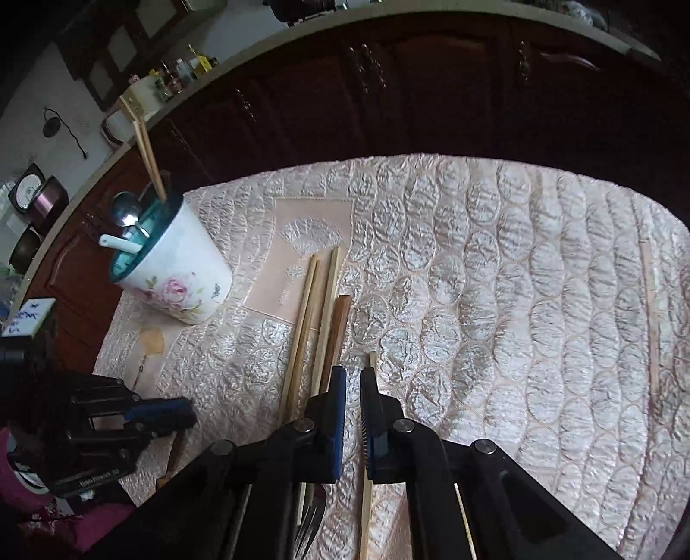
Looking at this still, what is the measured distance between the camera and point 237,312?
0.26 meters

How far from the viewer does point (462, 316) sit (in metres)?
0.19

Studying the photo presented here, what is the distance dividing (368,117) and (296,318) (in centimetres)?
71.3

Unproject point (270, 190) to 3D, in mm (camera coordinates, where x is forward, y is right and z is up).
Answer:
(282, -93, 134)

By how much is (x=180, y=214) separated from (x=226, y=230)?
11.7 centimetres

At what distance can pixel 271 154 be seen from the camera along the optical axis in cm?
84.3

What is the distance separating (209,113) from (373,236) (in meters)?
0.94

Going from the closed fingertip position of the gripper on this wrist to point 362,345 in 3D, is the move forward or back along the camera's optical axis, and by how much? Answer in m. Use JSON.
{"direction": "forward", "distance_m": 0.070}

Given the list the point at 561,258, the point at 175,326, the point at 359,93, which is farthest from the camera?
the point at 359,93

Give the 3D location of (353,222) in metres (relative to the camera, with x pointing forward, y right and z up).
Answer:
(0.245, 0.004, 0.077)

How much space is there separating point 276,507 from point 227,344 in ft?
0.72

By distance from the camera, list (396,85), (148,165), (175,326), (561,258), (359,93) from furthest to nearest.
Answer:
(359,93) → (396,85) → (175,326) → (148,165) → (561,258)

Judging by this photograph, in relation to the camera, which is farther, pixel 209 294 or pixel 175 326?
pixel 175 326

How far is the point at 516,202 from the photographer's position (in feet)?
0.58

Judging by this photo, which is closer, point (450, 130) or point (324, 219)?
point (324, 219)

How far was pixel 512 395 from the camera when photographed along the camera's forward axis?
144mm

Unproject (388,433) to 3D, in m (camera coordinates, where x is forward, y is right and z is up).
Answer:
(0.077, 0.012, -0.041)

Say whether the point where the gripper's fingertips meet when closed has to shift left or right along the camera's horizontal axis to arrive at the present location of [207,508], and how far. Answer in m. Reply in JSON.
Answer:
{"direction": "left", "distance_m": 0.036}

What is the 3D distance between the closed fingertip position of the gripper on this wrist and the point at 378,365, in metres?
0.06

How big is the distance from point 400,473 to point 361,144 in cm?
87.9

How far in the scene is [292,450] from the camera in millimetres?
68

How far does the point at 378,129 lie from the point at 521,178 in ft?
2.16

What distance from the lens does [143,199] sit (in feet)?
0.71

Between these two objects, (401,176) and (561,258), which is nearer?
(561,258)

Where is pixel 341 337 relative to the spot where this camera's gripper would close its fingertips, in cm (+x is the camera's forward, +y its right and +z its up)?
(7.5, -0.7, 1.0)

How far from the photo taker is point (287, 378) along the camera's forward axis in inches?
7.78

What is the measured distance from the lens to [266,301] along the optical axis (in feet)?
0.82
